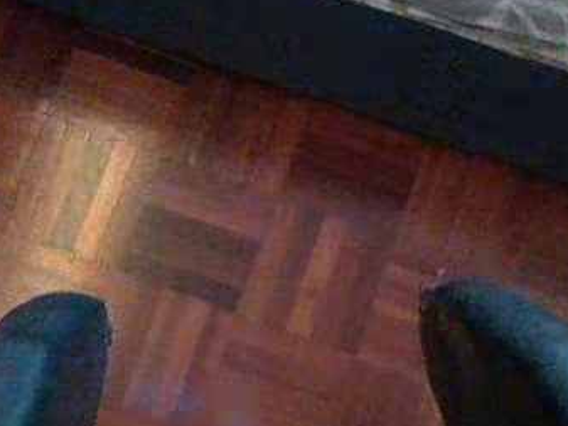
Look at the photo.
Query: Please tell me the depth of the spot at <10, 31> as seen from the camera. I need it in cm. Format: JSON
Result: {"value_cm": 70.1}
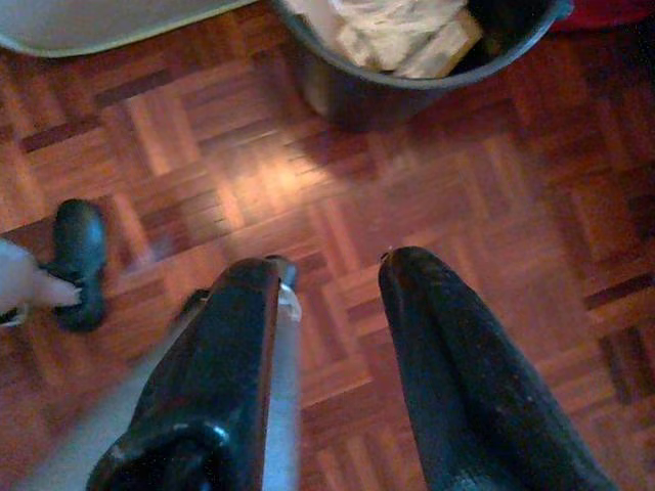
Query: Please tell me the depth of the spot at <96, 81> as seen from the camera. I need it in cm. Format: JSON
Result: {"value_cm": 63.0}
